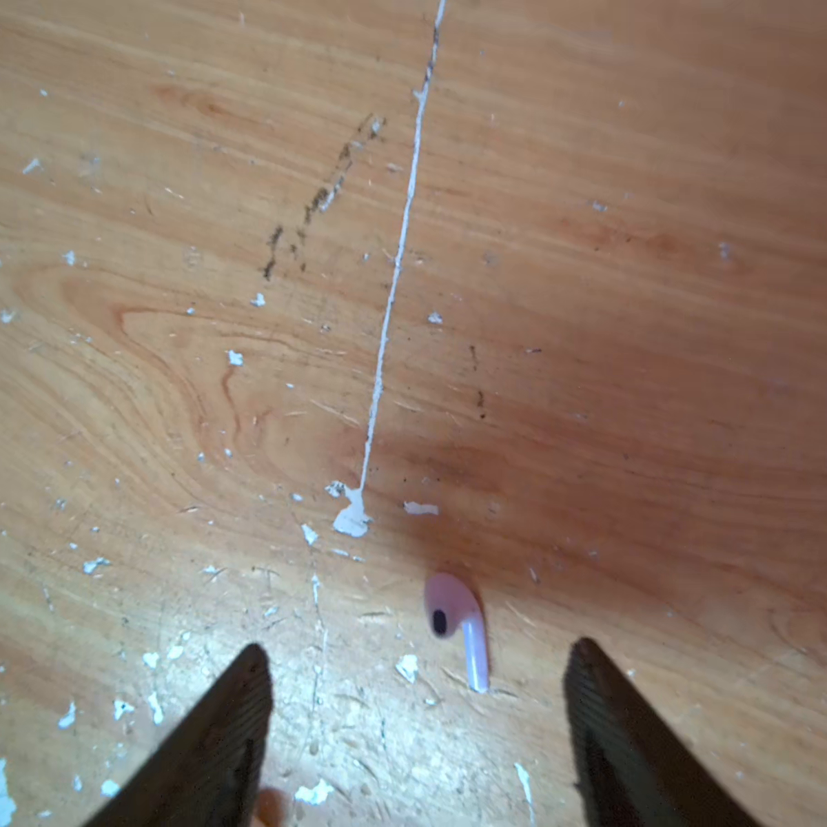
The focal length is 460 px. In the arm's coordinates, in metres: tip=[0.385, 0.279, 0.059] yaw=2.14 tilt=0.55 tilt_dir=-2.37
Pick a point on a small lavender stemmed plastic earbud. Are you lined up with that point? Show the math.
Small lavender stemmed plastic earbud: at (452, 604)
Going straight down, the gripper lands at: (431, 601)
Offset right in the image ≈ 0.005 m
Offset up in the image ≈ -0.001 m
Image right, in the arm's axes = (cos(yaw), sin(yaw)) = (cos(2.14), sin(2.14)) = (-0.539, 0.842)
Image up, in the arm's axes = (-sin(yaw), cos(yaw)) = (-0.842, -0.539)
Move = offset right * image right + offset up * image up = 0.005 * (-0.539, 0.842) + (-0.001) * (-0.842, -0.539) = (-0.002, 0.005) m
Goal = tip + move = (0.385, 0.279) + (-0.002, 0.005) = (0.383, 0.284) m
Length of the move = sqrt((-0.002)^2 + 0.005^2) = 0.005 m
Lined up (within 0.02 m)? 0.005 < 0.02, so yes
